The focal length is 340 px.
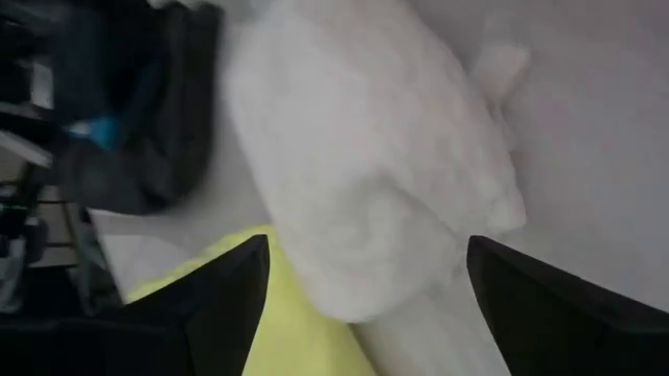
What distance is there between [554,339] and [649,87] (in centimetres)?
20.9

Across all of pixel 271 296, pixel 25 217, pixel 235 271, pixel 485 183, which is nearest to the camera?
pixel 235 271

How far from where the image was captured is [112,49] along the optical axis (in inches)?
14.65

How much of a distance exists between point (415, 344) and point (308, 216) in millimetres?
139

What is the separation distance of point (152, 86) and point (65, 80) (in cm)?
10.2

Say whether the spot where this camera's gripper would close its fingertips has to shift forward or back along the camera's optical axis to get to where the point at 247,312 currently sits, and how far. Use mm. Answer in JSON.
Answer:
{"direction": "back", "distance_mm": 24}

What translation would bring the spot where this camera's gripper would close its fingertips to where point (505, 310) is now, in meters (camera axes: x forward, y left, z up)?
(-0.025, -0.032, -0.012)

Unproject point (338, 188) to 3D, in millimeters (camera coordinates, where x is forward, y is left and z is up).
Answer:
(196, -1, 1)

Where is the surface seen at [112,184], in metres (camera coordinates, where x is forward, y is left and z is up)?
(0.415, 0.275, 0.007)

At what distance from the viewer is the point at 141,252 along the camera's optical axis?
1.530 feet

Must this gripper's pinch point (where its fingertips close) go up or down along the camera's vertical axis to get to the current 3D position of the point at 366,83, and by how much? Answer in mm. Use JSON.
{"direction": "up", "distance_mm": 78}

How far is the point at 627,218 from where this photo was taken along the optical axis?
0.654ft

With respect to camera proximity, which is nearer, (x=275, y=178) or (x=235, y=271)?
(x=235, y=271)

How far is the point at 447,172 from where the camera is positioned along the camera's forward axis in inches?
7.40

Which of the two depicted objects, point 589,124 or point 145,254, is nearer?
point 589,124

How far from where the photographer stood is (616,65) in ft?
0.675

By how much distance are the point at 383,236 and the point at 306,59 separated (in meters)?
0.117

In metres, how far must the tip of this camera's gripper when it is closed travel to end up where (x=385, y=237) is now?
0.088

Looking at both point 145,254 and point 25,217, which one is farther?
point 25,217

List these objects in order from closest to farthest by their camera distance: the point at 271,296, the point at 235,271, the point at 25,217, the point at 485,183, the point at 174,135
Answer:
the point at 235,271 < the point at 485,183 < the point at 271,296 < the point at 174,135 < the point at 25,217

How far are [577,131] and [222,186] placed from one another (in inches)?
13.15

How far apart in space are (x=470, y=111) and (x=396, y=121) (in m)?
0.045

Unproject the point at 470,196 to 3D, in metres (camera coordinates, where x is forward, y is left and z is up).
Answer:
(0.192, -0.076, -0.004)

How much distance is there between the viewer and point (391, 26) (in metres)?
0.200

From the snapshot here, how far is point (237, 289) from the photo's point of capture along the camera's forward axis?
0.078m

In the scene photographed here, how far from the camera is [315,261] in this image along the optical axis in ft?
0.709

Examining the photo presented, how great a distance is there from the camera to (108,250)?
515mm
